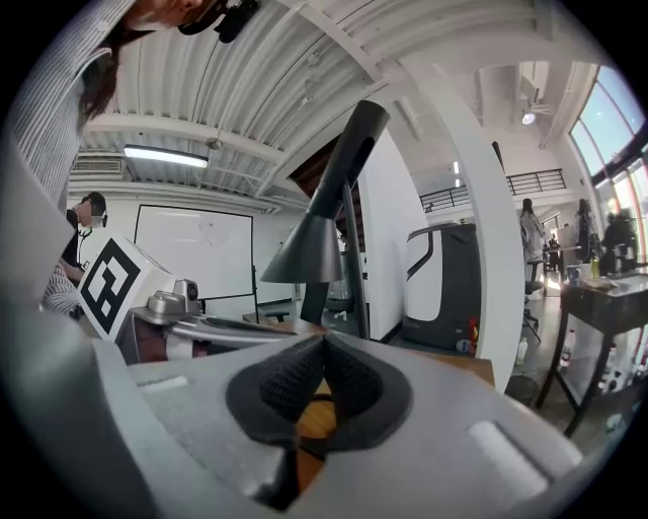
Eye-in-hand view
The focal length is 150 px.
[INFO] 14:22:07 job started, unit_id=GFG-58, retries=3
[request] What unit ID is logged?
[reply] GFG-58
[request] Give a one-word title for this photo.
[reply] Workshop
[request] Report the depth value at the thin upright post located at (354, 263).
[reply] Approximately 0.17 metres.
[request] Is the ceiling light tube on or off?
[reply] The ceiling light tube is on.
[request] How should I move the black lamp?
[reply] Hold it firmly by its stand and keep it upright, taking care not to knock the shade.
